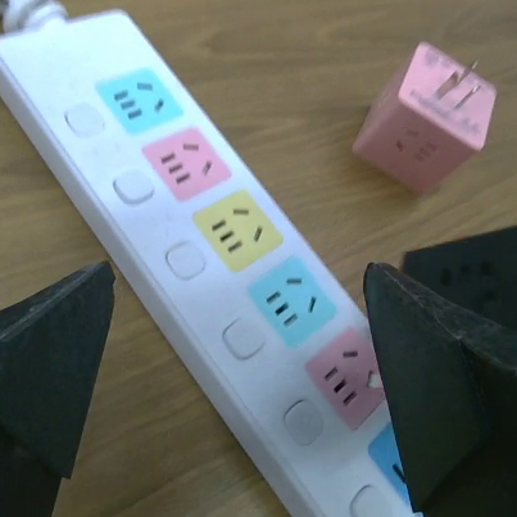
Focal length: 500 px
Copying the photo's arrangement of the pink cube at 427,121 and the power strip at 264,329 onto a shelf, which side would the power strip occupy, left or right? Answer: Left
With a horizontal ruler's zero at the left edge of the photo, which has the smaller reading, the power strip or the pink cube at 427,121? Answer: The power strip
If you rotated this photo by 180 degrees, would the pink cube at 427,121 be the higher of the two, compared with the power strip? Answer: No
